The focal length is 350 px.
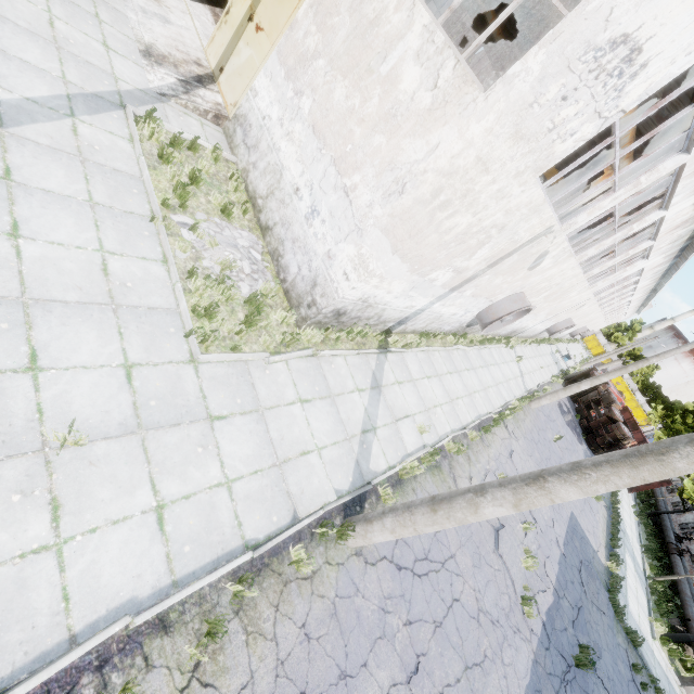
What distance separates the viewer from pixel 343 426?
7652 mm

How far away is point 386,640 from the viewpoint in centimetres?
592

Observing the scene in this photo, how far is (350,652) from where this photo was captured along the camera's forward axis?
536 centimetres

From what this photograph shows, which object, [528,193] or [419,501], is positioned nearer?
[419,501]

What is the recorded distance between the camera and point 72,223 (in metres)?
5.38

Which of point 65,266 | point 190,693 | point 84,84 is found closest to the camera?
point 190,693

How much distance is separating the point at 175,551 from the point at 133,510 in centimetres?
73

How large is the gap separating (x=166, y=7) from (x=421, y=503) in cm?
1498

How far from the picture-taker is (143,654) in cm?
371

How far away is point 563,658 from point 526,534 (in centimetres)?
311

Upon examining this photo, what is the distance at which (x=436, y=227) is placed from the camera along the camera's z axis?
6160 mm

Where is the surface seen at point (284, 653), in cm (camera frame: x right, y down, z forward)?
(-84, 414, 469)

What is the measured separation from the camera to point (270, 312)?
7.69 metres

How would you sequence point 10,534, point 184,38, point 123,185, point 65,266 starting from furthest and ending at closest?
point 184,38, point 123,185, point 65,266, point 10,534

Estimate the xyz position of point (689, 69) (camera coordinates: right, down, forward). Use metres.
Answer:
(9.57, -7.75, 9.70)

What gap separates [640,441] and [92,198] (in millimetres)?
38455

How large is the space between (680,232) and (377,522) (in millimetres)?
17336

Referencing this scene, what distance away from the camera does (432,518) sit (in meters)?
5.23

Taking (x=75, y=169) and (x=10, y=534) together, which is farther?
(x=75, y=169)

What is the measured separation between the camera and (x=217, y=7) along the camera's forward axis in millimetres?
12836

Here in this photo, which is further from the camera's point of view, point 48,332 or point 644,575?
point 644,575

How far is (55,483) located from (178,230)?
4.88 metres

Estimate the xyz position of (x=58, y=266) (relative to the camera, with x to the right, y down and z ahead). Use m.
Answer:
(-4.11, -1.15, 4.93)
